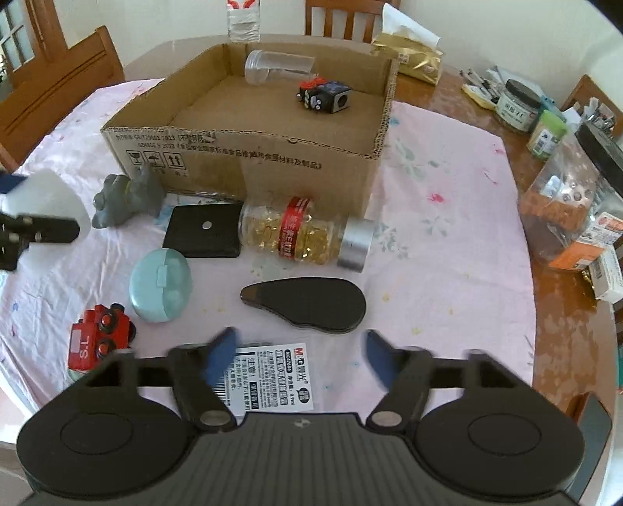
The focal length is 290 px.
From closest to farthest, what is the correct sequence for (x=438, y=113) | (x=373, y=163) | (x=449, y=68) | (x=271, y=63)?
(x=373, y=163) → (x=271, y=63) → (x=438, y=113) → (x=449, y=68)

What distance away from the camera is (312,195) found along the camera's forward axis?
212mm

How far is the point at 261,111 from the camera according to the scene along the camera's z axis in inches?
12.18

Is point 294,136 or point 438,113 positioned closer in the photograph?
point 294,136

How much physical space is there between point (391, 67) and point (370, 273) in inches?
10.94

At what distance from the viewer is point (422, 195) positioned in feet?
0.857

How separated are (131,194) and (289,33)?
4.114 ft

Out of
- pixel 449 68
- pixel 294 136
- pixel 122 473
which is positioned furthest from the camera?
pixel 449 68

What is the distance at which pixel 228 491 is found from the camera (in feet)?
0.116

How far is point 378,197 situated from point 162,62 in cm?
57.5

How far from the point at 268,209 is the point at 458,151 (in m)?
0.263

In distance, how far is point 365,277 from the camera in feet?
0.714

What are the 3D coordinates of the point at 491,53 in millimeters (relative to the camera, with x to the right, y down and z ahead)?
(824, -927, 785)

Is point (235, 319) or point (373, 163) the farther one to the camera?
point (235, 319)

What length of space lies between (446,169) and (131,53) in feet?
5.976

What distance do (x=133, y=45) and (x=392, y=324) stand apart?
6.139ft

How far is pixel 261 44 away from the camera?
1.031 feet

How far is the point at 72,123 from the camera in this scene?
357 mm

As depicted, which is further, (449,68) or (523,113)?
(449,68)

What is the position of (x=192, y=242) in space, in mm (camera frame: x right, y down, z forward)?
(-89, -20, 223)

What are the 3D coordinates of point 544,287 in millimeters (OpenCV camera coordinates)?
(243, 20, 214)

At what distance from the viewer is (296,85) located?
0.346 metres

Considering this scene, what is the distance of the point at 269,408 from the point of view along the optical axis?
0.563 ft
